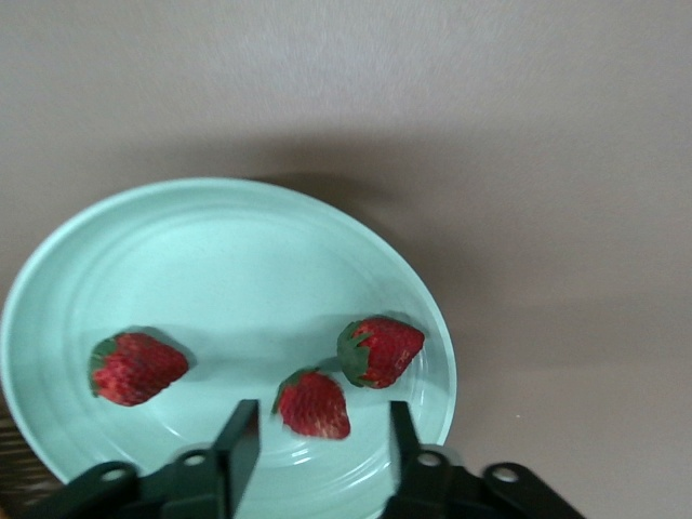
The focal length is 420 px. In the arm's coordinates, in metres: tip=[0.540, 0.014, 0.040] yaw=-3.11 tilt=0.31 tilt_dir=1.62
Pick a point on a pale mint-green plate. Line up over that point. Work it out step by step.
Pale mint-green plate: pixel (249, 261)
Going straight down, the gripper lands at: (325, 389)
Error right in the image ≈ -0.032 m
Error up in the image ≈ 0.051 m
Image right, in the arm's axes = (cos(yaw), sin(yaw)) = (cos(-3.11), sin(-3.11)) = (-1.000, -0.032)
Image up, in the arm's axes = (-sin(yaw), cos(yaw)) = (0.032, -1.000)
Move = error right · image right + error up · image up = -0.032 · (-1.000, -0.032) + 0.051 · (0.032, -1.000) = (0.034, -0.050) m
New position = tip + move = (0.540, 0.014) + (0.034, -0.050) = (0.574, -0.036) m
Distance to move = √(0.034² + (-0.050)²) = 0.060 m
Lined up before moving (within 0.02 m)? 0.060 ≥ 0.02, so no
